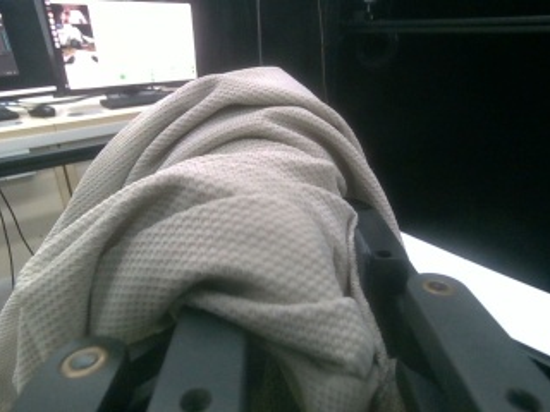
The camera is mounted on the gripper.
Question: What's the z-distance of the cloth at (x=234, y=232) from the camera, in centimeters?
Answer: 6.6

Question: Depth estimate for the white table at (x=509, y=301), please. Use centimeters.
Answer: 50.6

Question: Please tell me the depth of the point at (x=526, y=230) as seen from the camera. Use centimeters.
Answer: 121.4

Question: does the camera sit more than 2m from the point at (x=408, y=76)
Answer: Nope.

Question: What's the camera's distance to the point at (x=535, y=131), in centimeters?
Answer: 112.2

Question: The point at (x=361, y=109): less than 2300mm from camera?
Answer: Yep.

